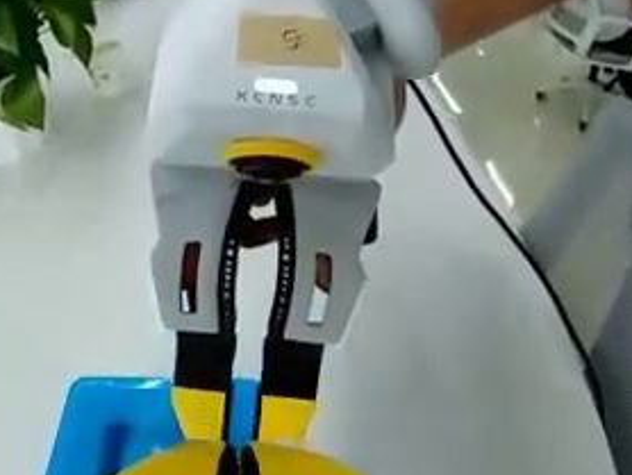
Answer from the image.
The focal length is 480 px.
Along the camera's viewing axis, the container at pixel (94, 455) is 26.8 cm out.
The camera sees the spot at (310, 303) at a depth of 17.7 cm.
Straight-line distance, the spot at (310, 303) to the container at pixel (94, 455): 20.5 cm.
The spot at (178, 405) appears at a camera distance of 16.8 cm.
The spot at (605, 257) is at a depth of 36.6 cm.
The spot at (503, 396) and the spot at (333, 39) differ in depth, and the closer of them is the spot at (333, 39).
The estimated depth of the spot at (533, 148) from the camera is 194.6 cm.
